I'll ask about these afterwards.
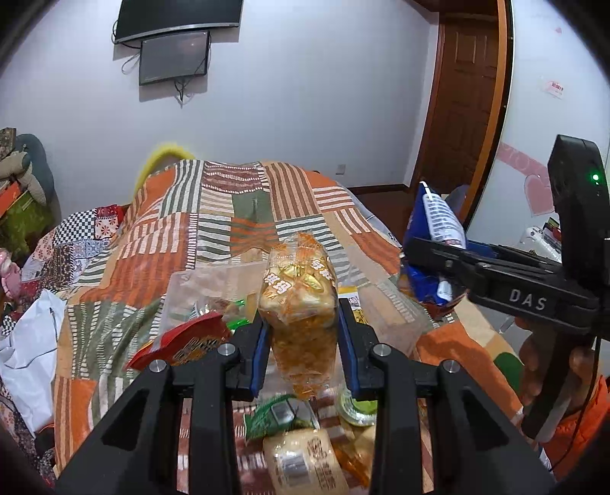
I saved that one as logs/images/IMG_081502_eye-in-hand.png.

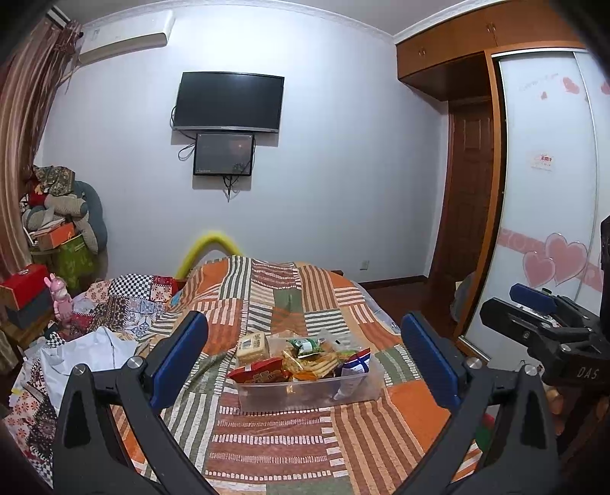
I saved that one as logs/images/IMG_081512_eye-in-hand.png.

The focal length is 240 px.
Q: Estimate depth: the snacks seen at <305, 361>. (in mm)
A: 390
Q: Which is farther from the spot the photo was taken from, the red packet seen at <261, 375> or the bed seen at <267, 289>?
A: bed
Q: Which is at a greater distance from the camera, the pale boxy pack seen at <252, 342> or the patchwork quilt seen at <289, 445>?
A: pale boxy pack
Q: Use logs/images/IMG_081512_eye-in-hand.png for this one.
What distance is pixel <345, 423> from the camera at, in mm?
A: 309
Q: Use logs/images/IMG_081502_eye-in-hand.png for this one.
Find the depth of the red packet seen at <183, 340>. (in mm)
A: 136
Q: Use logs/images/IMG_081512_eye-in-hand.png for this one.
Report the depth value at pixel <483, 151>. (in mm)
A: 1519
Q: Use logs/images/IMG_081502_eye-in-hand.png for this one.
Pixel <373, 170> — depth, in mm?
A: 1987
